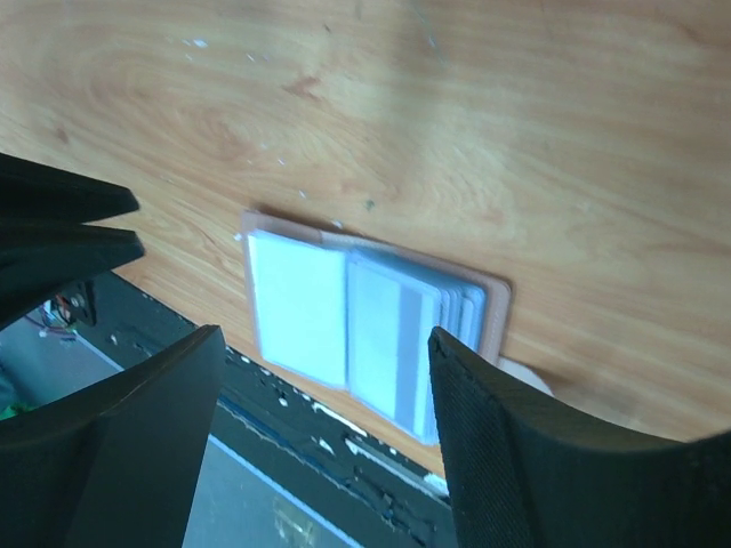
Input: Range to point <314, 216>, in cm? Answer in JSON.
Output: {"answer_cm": 27}
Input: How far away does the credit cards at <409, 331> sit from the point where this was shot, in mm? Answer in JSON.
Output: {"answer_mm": 242}
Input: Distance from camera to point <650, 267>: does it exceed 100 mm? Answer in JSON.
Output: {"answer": true}
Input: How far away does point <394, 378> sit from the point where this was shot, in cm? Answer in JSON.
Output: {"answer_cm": 26}
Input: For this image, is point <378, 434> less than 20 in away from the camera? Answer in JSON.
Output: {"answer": true}
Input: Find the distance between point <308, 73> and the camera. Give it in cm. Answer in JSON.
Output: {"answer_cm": 23}
